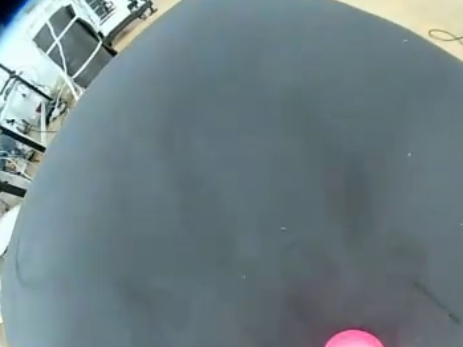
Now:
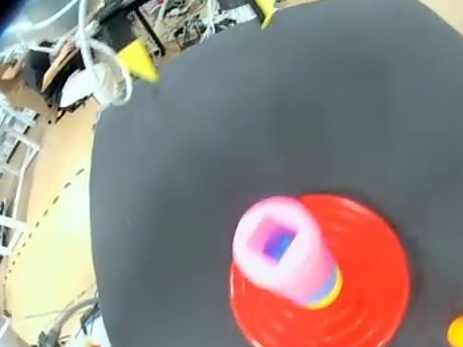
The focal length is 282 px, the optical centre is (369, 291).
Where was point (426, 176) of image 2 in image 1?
[283, 282]
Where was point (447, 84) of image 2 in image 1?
[270, 79]
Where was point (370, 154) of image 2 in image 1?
[195, 285]
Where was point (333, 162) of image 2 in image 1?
[163, 322]
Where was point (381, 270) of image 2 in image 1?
out of view
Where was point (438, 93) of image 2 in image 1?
[258, 105]
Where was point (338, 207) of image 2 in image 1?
out of view
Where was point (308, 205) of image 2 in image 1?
out of view
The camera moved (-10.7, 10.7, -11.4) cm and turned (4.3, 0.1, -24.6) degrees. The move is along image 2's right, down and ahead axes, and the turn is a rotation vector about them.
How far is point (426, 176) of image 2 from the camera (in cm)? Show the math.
Match in image 1: (283, 282)
Lens distortion: too large to triangulate
Depth by eye ≈ 27.5 cm
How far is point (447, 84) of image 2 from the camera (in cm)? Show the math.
Match in image 1: (270, 79)
Lens distortion: too large to triangulate
Depth by eye ≈ 28.3 cm
